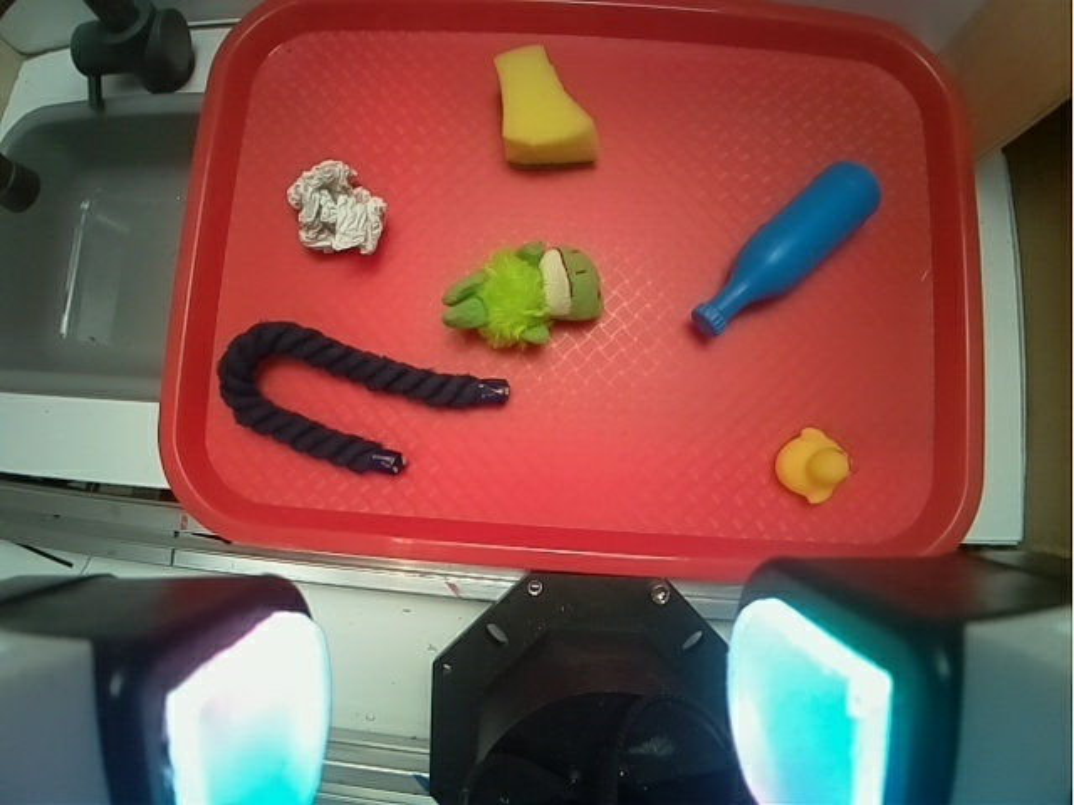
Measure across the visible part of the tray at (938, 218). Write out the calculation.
True size ≈ 41.9 cm
Edge pixels: (175, 291), (979, 291)
Size in pixels = 979 − 175 = 804 px
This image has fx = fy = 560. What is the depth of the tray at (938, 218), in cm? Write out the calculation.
Depth = focal length × true size / size in pixels = 560 × 41.9 / 804 = 29.2 cm
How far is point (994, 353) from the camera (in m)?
0.28
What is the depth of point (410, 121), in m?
0.30
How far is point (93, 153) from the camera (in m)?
0.31
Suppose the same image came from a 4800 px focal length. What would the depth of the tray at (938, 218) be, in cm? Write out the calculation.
Depth = focal length × true size / size in pixels = 4800 × 41.9 / 804 = 250.1 cm
